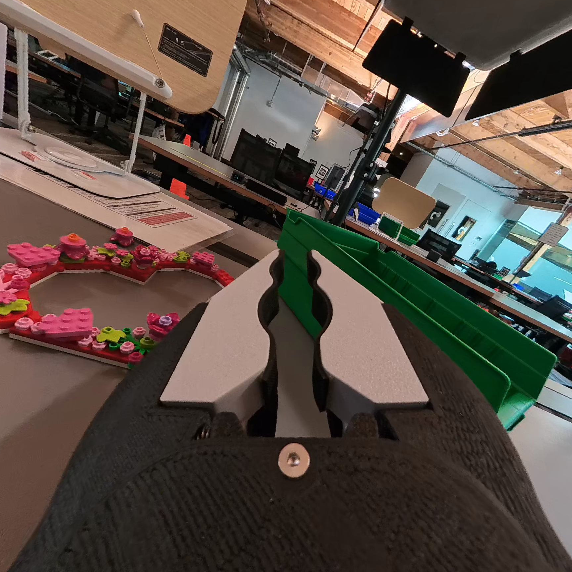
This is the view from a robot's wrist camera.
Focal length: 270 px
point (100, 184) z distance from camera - 40 cm.
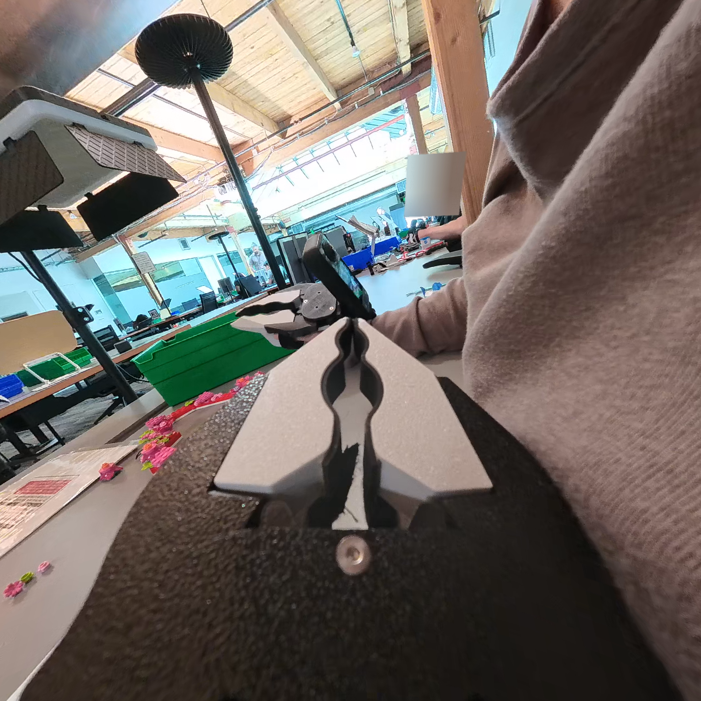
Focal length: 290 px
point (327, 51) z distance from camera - 412 cm.
